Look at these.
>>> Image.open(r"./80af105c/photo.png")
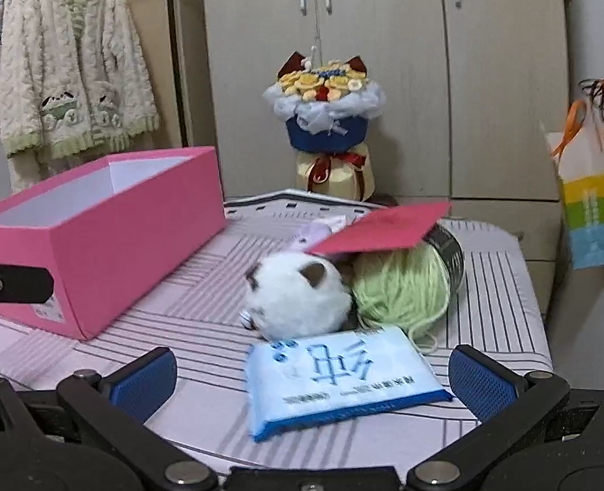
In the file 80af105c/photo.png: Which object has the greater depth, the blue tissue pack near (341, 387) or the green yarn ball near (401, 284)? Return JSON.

{"estimate": "green yarn ball"}

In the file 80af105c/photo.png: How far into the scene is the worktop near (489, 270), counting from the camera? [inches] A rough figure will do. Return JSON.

{"estimate_in": 17}

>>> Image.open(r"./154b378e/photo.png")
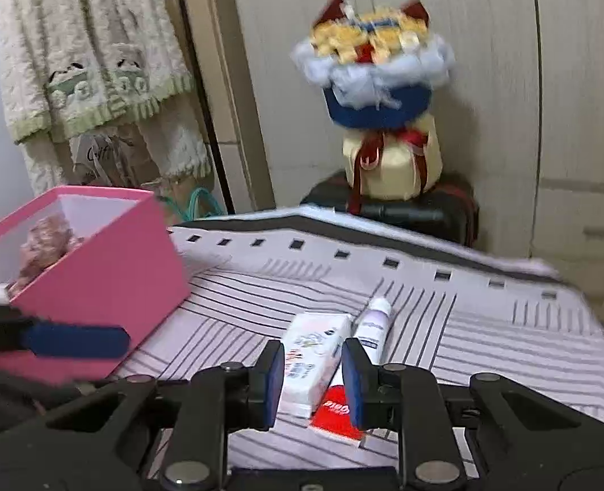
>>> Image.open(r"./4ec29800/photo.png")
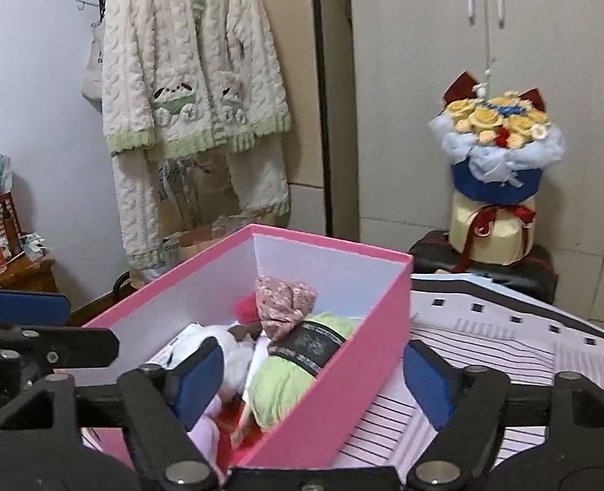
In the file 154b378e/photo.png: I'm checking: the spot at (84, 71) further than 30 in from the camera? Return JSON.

{"estimate": true}

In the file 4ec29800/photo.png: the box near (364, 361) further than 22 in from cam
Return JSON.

{"estimate": false}

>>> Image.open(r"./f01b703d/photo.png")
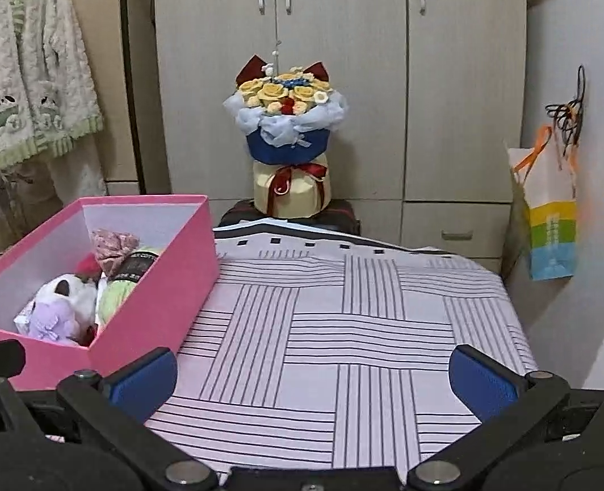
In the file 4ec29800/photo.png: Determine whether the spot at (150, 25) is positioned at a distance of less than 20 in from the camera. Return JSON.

{"estimate": false}

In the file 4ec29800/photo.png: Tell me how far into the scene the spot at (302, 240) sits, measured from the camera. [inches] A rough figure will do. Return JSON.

{"estimate_in": 19}

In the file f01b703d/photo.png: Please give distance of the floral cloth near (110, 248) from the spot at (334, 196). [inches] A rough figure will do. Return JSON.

{"estimate_in": 35}

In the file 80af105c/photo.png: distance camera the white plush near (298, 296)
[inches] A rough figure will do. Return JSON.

{"estimate_in": 12}

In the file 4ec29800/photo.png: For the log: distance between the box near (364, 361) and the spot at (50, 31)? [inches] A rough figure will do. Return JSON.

{"estimate_in": 63}

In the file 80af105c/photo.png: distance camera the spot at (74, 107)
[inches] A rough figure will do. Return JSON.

{"estimate_in": 44}

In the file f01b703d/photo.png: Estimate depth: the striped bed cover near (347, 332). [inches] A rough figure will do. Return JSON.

{"estimate_in": 18}

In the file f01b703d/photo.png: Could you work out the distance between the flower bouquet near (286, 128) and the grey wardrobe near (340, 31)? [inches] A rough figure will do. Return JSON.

{"estimate_in": 15}

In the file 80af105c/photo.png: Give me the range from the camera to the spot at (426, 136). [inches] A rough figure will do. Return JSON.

{"estimate_in": 45}

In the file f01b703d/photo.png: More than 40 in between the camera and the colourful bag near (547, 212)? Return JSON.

{"estimate": false}

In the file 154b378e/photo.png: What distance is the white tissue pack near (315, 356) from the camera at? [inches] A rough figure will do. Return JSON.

{"estimate_in": 11}

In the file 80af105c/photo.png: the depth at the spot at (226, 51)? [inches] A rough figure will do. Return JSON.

{"estimate_in": 47}

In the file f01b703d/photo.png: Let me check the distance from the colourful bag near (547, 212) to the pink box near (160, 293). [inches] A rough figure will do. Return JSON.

{"estimate_in": 28}

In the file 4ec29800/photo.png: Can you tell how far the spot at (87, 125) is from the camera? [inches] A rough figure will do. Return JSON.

{"estimate_in": 58}

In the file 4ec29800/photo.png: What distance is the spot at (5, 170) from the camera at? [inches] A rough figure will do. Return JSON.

{"estimate_in": 46}

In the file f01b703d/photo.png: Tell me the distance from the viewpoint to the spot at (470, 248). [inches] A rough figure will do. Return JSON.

{"estimate_in": 51}

